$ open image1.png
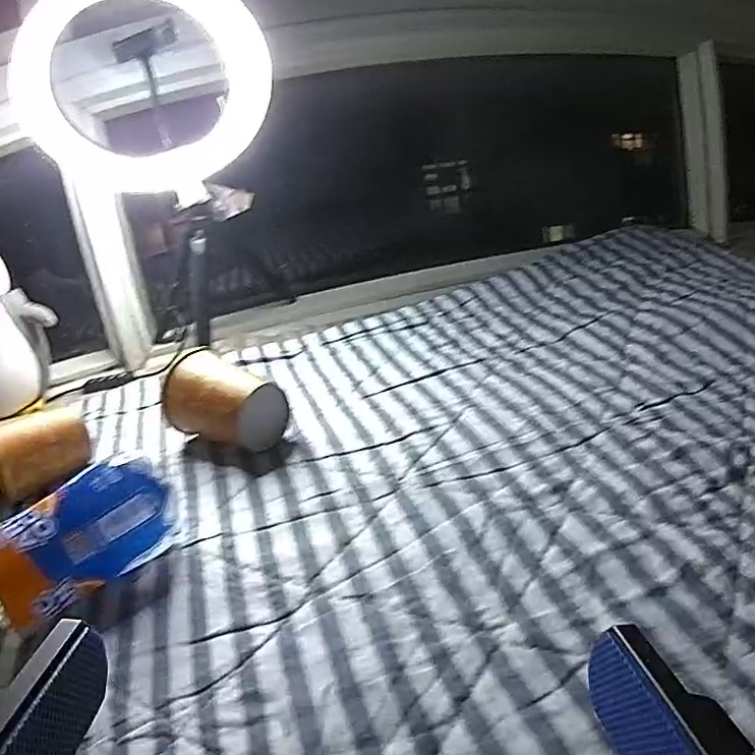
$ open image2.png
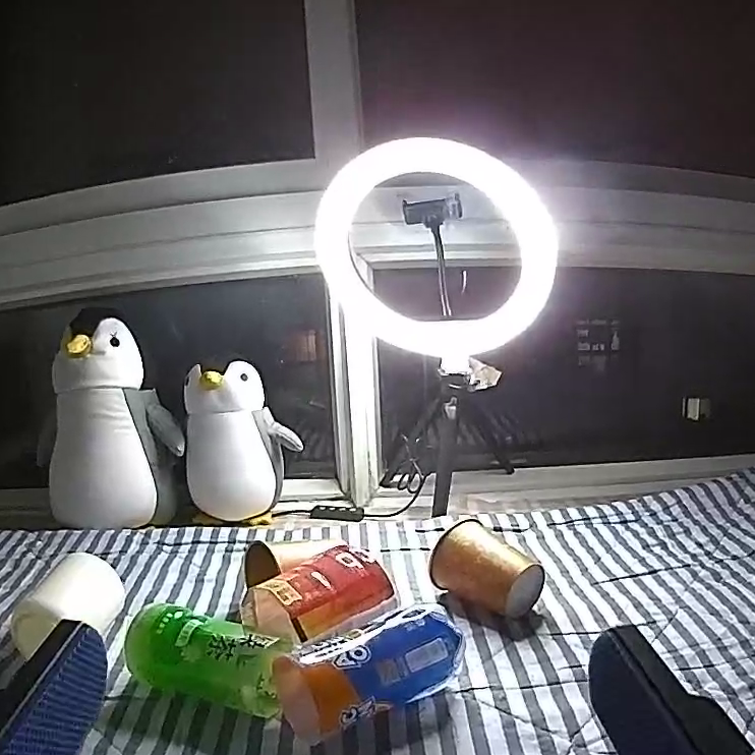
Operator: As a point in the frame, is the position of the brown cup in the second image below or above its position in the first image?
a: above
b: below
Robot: b
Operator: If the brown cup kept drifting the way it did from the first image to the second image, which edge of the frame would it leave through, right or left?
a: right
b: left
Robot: a
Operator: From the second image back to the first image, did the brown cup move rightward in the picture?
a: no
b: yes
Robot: a
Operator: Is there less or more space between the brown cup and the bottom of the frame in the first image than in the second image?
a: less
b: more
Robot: b
